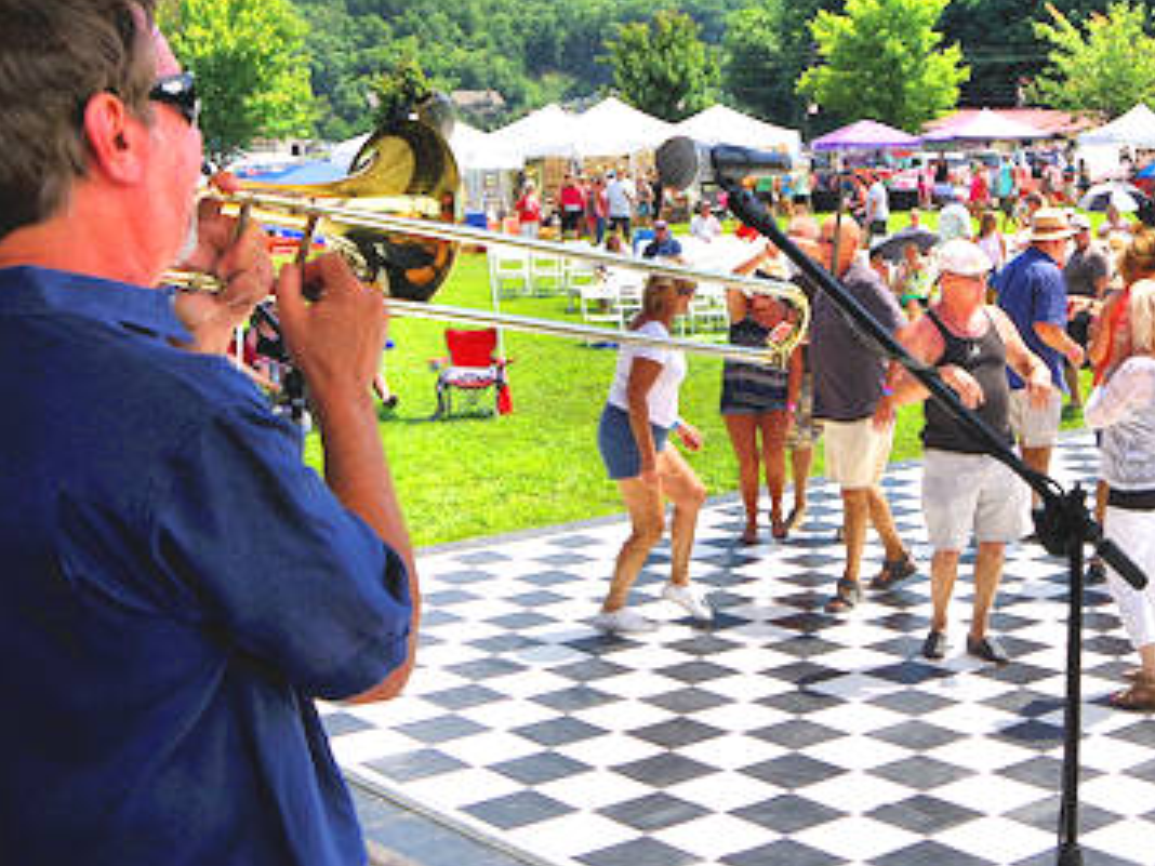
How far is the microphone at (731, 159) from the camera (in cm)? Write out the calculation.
Edges: (655, 162), (793, 162)
True size across the line of sight ≈ 28.4 cm
Size in pixels = 793 − 655 = 138 px
Focal length ≈ 1520 px
Distance = focal length × true size / size in pixels = 1520 × 28.4 / 138 = 312.8 cm
